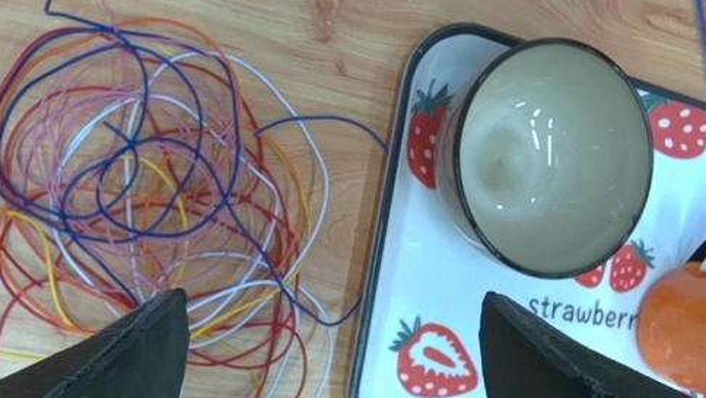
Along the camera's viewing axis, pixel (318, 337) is 364 mm out.
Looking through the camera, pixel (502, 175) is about 395 mm away.
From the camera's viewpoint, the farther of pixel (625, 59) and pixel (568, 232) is pixel (625, 59).
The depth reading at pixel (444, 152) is 334 mm.
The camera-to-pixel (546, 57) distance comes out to 348 mm.
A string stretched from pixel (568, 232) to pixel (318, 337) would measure 160 mm.
